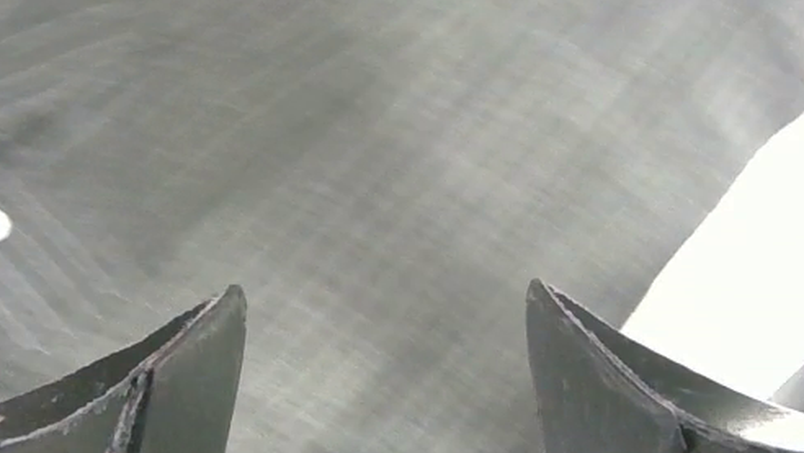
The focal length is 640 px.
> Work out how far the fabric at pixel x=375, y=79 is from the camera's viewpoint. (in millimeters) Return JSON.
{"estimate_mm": 254}
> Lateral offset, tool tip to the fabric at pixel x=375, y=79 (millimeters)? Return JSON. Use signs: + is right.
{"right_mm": -4}
